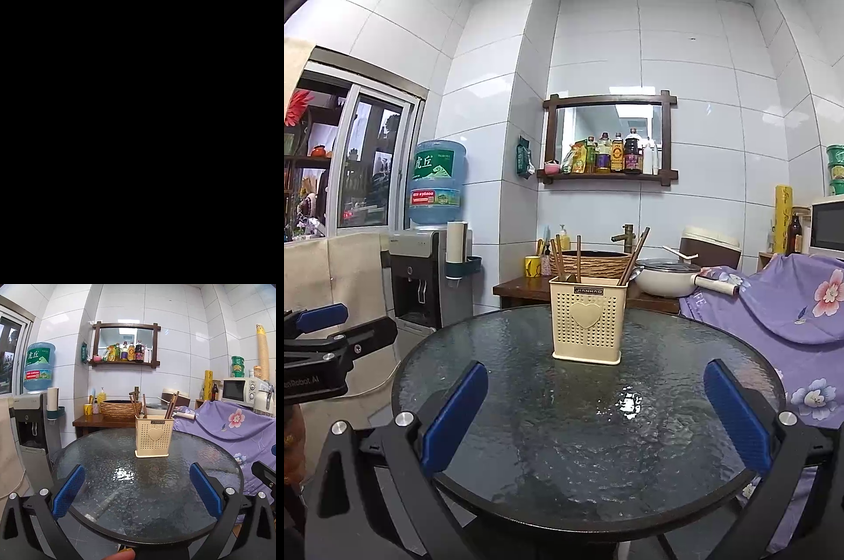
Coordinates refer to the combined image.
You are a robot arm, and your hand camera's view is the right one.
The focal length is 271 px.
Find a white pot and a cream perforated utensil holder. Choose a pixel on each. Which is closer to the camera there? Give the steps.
White pot: pixel (666, 277), depth ≈ 99.0 cm
Cream perforated utensil holder: pixel (589, 321), depth ≈ 49.1 cm
Compare the depths: 49.1 < 99.0
Closer to the camera: cream perforated utensil holder
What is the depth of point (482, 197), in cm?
114.7
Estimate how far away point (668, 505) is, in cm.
19.1
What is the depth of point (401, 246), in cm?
95.2
